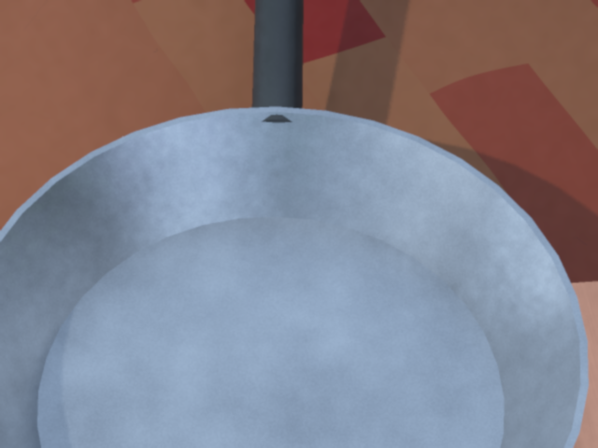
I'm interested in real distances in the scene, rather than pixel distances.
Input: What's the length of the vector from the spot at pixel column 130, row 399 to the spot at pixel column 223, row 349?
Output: 4.4 centimetres
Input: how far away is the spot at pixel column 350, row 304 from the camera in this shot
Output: 67.0 centimetres
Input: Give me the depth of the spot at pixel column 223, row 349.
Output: 65.5 centimetres
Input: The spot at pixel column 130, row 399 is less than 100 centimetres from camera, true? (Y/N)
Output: Y
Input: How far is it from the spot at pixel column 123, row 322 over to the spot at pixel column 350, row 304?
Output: 9.5 centimetres
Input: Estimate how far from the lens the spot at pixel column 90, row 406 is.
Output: 63.6 centimetres
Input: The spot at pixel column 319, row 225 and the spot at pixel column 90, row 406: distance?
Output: 13.1 centimetres
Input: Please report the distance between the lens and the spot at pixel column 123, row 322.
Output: 66.3 centimetres
